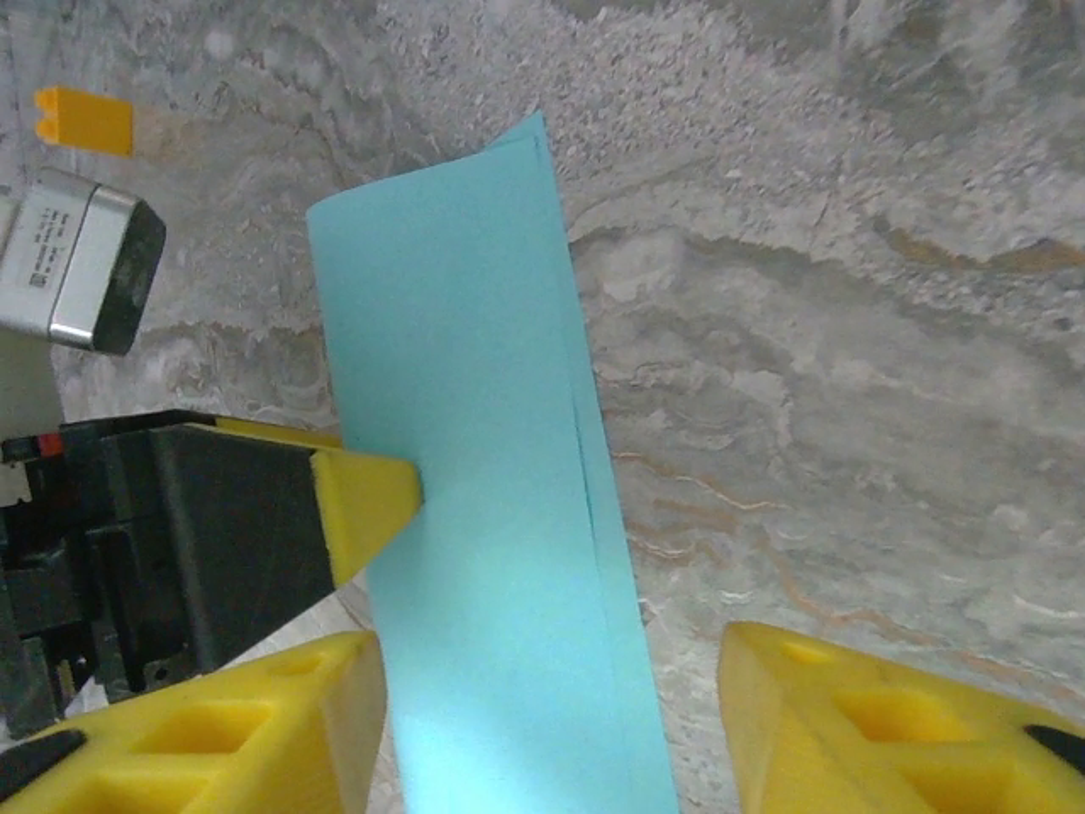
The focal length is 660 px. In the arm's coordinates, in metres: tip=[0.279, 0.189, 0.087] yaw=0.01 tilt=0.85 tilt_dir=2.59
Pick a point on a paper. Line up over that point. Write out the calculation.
Paper: pixel (526, 708)
Going straight down, the gripper lands at: (778, 558)
Error right in the image ≈ -0.079 m
Error up in the image ≈ -0.058 m
Image right, in the arm's axes = (cos(yaw), sin(yaw)) = (cos(0.01), sin(0.01)) = (1.000, 0.010)
Image up, in the arm's axes = (-sin(yaw), cos(yaw)) = (-0.010, 1.000)
Move = error right × image right + error up × image up = -0.079 × (1.000, 0.010) + (-0.058) × (-0.010, 1.000) = (-0.078, -0.059) m
Goal = tip + move = (0.279, 0.189) + (-0.078, -0.059) = (0.201, 0.130) m
Length of the move = √((-0.078)² + (-0.059)²) = 0.098 m
Already lined up (within 0.02 m)? 0.098 ≥ 0.02, so no
